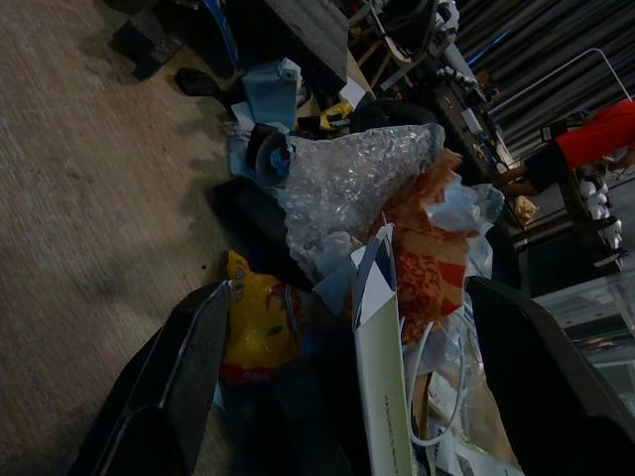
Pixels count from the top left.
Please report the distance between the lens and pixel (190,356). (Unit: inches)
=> Close to 3.1 inches.
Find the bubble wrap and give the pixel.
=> (353,183)
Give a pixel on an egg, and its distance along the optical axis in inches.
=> I don't see an egg.
